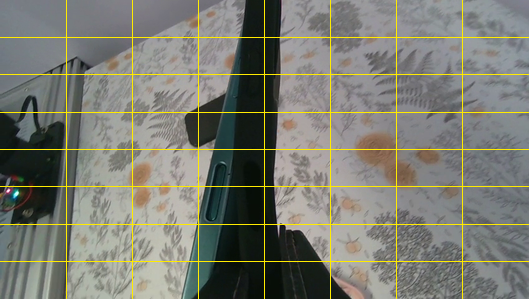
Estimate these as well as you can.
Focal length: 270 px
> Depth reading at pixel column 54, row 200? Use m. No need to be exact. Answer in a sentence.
From the lens, pixel column 54, row 200 is about 0.43 m away.
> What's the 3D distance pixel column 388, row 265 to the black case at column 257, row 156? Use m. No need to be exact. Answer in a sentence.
Pixel column 388, row 265 and the black case at column 257, row 156 sit about 0.25 m from each other.
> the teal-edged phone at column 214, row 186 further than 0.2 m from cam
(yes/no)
No.
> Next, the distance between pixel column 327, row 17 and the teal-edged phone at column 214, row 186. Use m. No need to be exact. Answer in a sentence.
The Euclidean distance from pixel column 327, row 17 to the teal-edged phone at column 214, row 186 measures 0.47 m.
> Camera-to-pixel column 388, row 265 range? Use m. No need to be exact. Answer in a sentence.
Pixel column 388, row 265 appears at a camera distance of 0.26 m.
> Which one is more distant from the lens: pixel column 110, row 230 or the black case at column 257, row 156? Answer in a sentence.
From the camera's viewpoint, the farther of pixel column 110, row 230 and the black case at column 257, row 156 is pixel column 110, row 230.
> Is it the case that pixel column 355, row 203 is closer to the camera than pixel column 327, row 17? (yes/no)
Yes.
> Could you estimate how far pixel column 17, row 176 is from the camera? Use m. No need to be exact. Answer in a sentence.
Pixel column 17, row 176 is at a depth of 0.43 m.
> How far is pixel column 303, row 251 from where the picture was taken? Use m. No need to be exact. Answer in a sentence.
In this image, the depth of pixel column 303, row 251 is roughly 0.07 m.
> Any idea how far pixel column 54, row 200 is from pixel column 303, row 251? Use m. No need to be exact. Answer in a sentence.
Pixel column 303, row 251 lies at a distance from pixel column 54, row 200 of about 0.50 m.
